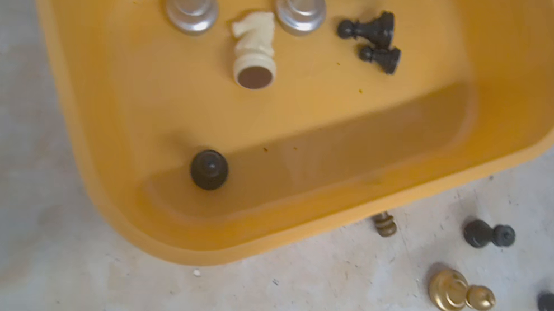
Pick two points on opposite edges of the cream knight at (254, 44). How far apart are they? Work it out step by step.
True size ≈ 4.2 cm
Edge pixels: (254, 12), (254, 89)
Size in the image = 89 - 12 = 77 px
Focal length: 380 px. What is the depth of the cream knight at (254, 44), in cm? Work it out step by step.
Depth = focal length · true size / size in the image = 380 · 4.2 / 77 = 20.7 cm
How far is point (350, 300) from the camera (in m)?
0.224
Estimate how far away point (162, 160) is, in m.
0.208
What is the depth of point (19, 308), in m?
0.192
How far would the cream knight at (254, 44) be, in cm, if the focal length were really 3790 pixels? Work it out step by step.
Depth = focal length · true size / size in the image = 3790 · 4.2 / 77 = 206.7 cm
